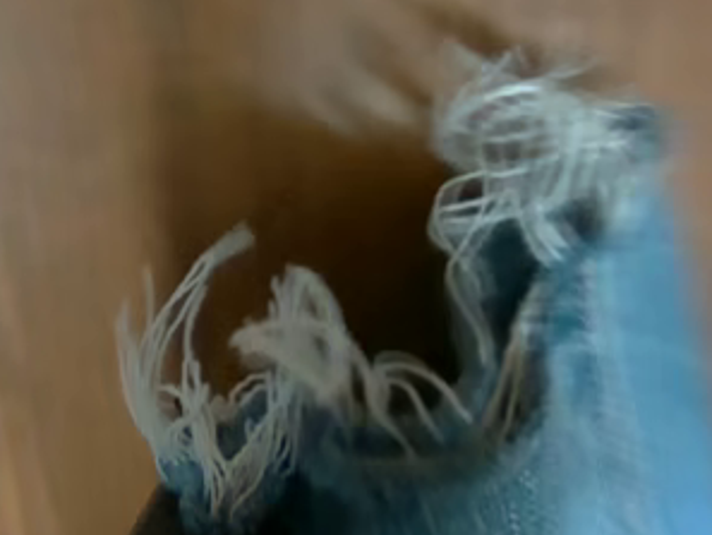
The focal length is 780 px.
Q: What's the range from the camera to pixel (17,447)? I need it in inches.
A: around 4.3 inches
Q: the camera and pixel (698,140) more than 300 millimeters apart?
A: no
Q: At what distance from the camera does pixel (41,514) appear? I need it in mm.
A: around 114 millimeters
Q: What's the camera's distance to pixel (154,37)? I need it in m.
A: around 0.089 meters
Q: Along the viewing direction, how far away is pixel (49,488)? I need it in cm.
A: around 11.2 centimeters
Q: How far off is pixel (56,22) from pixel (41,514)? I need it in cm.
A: around 7.4 centimeters
